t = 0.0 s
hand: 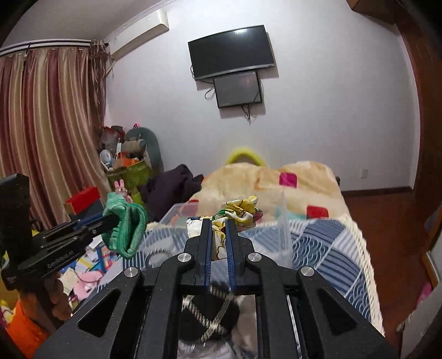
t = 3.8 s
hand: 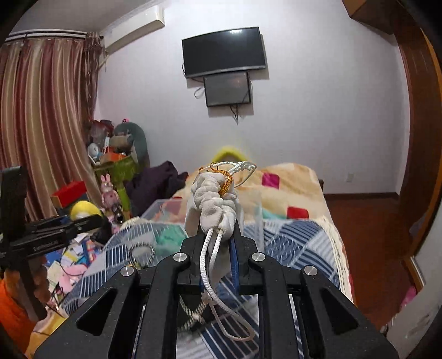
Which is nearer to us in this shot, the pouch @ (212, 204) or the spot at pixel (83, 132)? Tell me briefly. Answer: Closer: the pouch @ (212, 204)
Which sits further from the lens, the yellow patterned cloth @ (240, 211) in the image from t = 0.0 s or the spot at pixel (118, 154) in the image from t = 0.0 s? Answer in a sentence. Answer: The farther one is the spot at pixel (118, 154) in the image from t = 0.0 s.
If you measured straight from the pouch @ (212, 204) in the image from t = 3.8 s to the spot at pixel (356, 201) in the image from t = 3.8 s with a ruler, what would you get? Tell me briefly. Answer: About 7 feet apart.
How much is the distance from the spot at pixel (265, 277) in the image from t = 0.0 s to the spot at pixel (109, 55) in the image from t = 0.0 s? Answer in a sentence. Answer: The distance is about 9 feet.
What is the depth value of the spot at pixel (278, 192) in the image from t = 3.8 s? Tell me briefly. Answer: 2 feet.
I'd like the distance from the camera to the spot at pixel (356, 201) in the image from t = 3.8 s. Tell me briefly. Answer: 5 feet from the camera.
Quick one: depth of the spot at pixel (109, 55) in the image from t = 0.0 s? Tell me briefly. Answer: Approximately 5 feet.
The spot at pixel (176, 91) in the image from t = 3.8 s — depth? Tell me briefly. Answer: 5 feet, roughly.
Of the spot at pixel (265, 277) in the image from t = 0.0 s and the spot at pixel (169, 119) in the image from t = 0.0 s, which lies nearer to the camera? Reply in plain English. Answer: Closer: the spot at pixel (265, 277) in the image from t = 0.0 s
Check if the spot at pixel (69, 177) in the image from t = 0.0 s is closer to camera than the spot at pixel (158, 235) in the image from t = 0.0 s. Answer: No.
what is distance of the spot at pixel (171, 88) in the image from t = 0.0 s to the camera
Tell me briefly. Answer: Roughly 5 feet.
